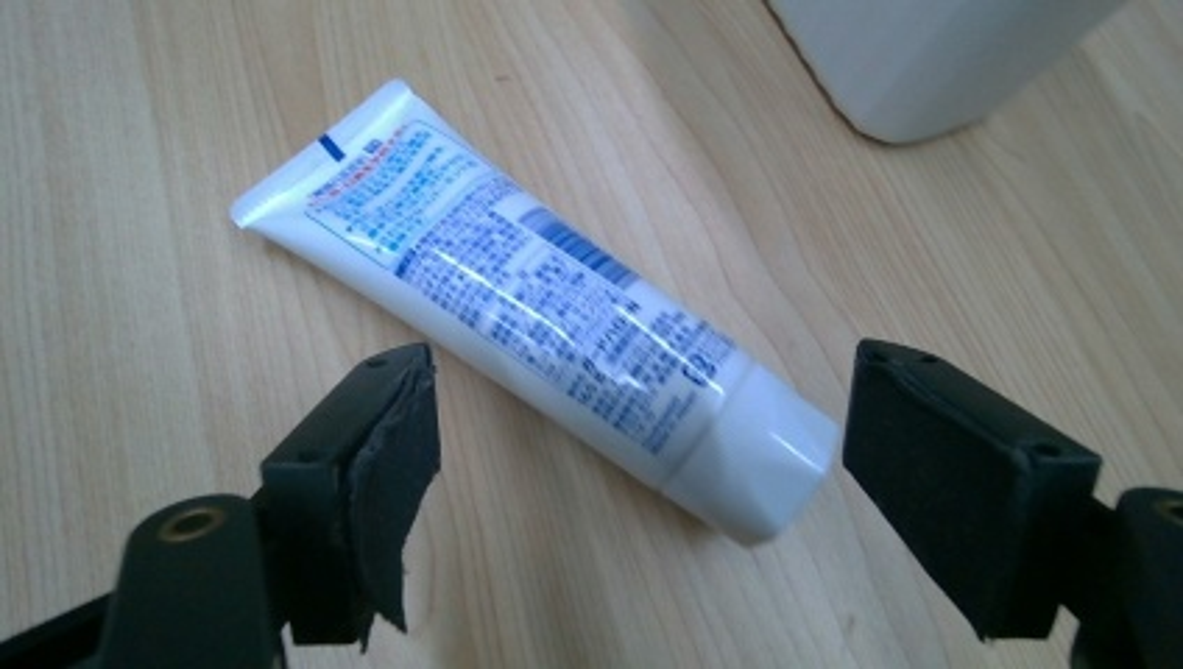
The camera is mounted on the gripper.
[request] I'd like to know the width of the white toothpaste tube located at 389,202. Report lengths in cm. Number only.
[reply] 3.9
[request] Roughly how long would you say the white toothpaste tube located at 389,202 is in cm? Number only.
[reply] 15.5
[request] How far away from the viewer does the white toothpaste tube located at 389,202 sit in cm? Number only.
[reply] 15.4
